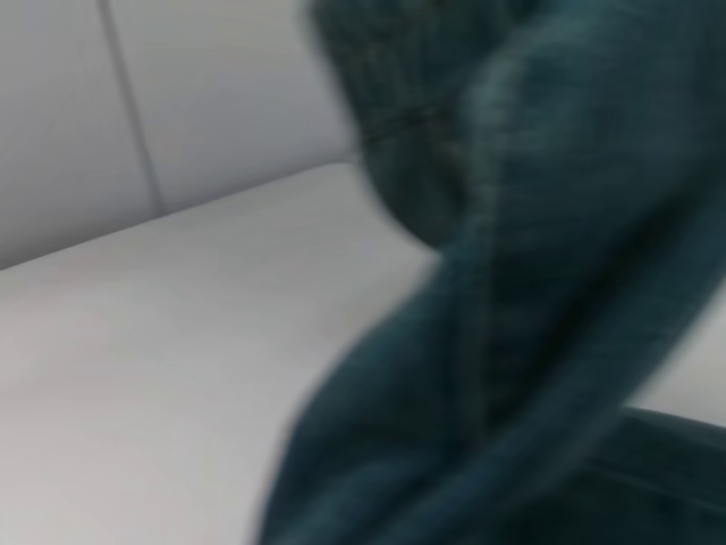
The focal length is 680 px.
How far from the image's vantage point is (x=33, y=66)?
557mm

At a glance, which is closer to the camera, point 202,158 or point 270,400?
point 270,400

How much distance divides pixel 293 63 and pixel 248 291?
1.017 feet

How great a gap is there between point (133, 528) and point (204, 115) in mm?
462

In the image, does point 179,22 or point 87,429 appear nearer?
point 87,429

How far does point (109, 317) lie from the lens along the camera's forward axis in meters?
0.463

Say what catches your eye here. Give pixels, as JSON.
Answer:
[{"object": "shorts", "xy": [511, 294]}]

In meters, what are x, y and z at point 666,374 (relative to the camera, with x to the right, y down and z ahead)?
(0.130, 0.044, 0.304)

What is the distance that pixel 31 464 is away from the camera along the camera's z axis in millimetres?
318

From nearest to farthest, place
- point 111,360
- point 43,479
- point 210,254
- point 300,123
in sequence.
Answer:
point 43,479 → point 111,360 → point 210,254 → point 300,123

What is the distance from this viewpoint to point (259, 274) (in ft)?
1.624

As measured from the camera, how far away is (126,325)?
0.447m

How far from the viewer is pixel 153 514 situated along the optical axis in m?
0.274

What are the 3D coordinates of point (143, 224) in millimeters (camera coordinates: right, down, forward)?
(-215, -48, 655)

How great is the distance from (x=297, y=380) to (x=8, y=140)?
373 millimetres

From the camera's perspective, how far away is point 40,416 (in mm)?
357

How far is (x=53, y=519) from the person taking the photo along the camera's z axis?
0.920 feet

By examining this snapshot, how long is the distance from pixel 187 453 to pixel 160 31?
427 millimetres
